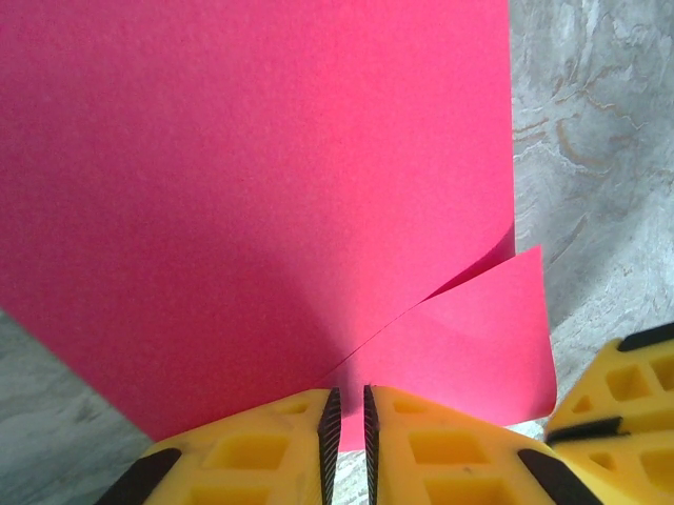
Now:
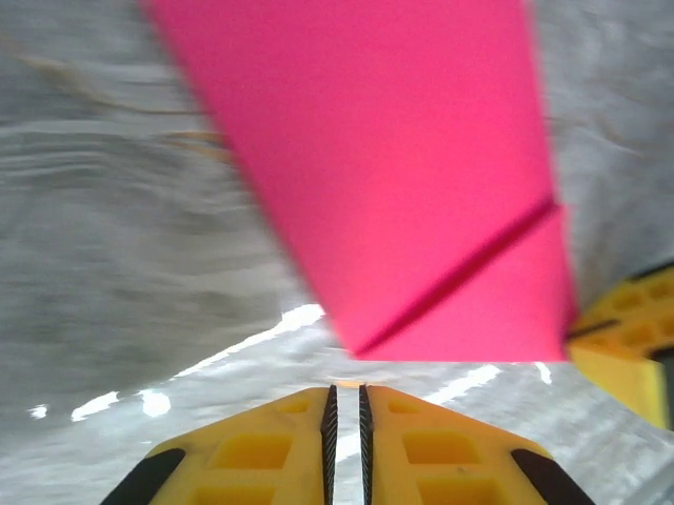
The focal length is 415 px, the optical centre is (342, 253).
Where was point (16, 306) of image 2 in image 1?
out of view
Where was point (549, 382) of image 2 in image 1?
hidden
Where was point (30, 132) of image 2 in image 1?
out of view
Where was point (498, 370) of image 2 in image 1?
hidden
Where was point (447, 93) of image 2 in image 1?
[372, 88]
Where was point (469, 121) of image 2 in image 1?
[403, 135]
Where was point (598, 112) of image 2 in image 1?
[562, 121]
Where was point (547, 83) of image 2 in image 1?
[510, 80]
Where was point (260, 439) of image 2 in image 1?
on the gripper
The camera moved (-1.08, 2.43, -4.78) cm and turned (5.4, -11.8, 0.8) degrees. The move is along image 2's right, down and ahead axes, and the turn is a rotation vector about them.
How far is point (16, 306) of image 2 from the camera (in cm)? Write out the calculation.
Same point in image 1: out of view, so can't triangulate
Estimated depth: about 8.3 cm
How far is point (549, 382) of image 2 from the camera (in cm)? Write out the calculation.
Same point in image 1: hidden, so can't triangulate
Estimated depth: about 18.2 cm
